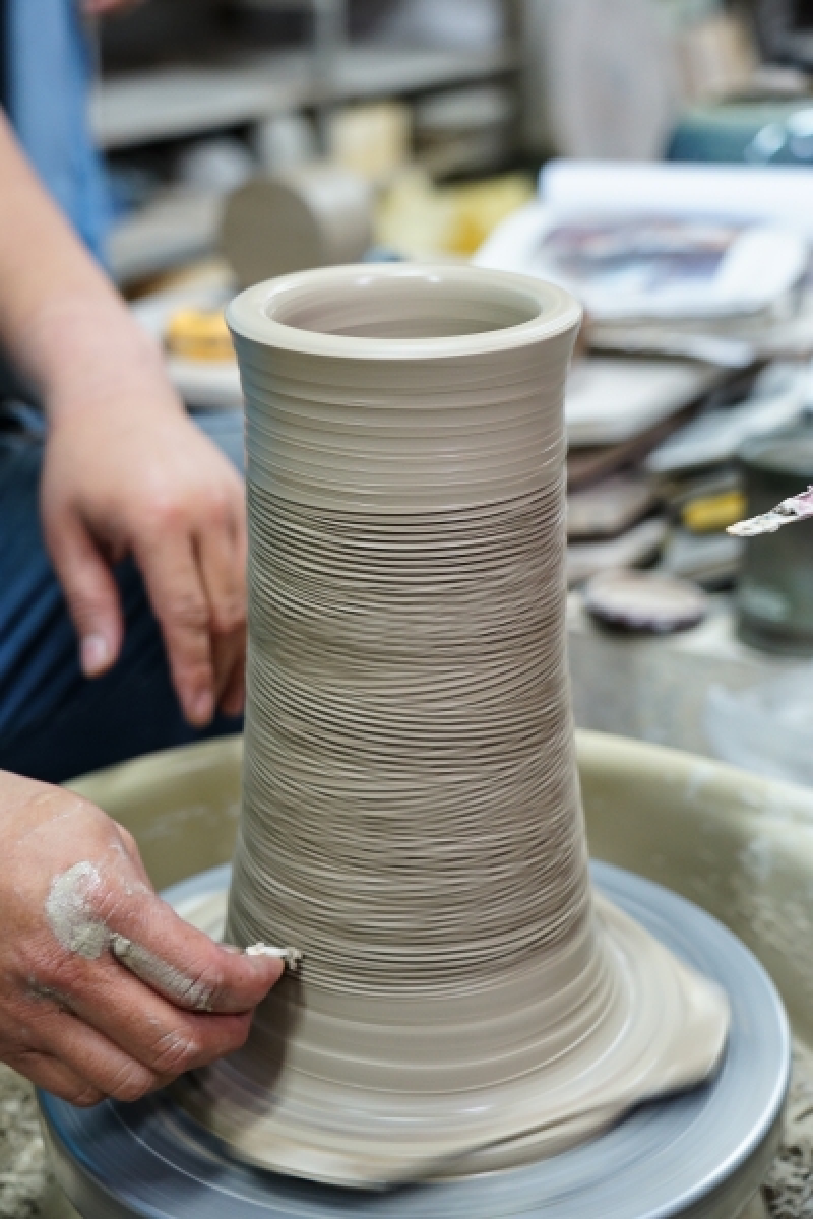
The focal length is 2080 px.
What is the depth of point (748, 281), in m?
1.650
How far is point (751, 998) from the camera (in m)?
0.881
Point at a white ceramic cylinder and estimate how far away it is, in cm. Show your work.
Location: (425, 746)
Endpoints: (385, 267), (450, 1169)
Apparent size = √((450 - 385)² + (1169 - 267)²) = 904 px
Physical size ≈ 34.9 cm
Distance = focal length · physical size / apparent size = 2080 · 34.9 / 904 = 80.3 cm
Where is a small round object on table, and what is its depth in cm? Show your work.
Location: (645, 600)
Endpoints: (584, 594), (706, 608)
Apparent size = √((706 - 584)² + (608 - 594)²) = 123 px
Physical size ≈ 8.3 cm
Distance = focal length · physical size / apparent size = 2080 · 8.3 / 123 = 140.4 cm
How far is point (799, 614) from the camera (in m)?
1.368
